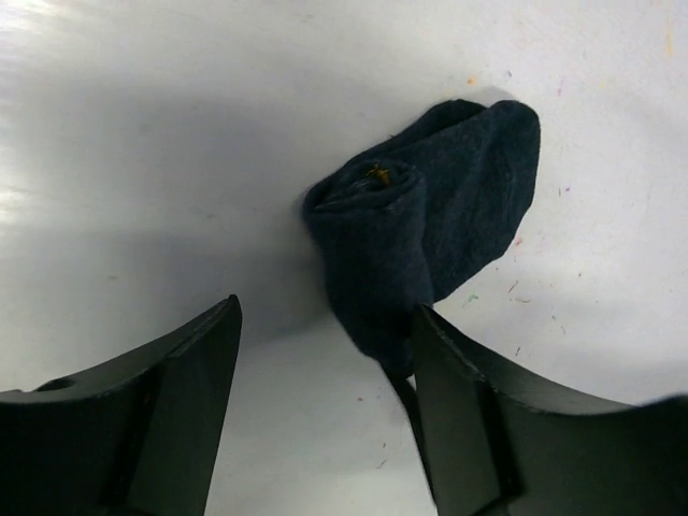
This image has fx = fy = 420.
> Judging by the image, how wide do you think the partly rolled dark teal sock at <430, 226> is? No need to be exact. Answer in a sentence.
To grasp the partly rolled dark teal sock at <430, 226>, the gripper must open about 0.11 m.
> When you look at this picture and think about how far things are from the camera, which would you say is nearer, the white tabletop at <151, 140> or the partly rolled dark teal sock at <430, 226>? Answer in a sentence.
The white tabletop at <151, 140> and the partly rolled dark teal sock at <430, 226> differ in depth, and the closer of them is the white tabletop.
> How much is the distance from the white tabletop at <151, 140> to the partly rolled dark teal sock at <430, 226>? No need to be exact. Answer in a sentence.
The distance of the white tabletop at <151, 140> from the partly rolled dark teal sock at <430, 226> is about 0.11 m.
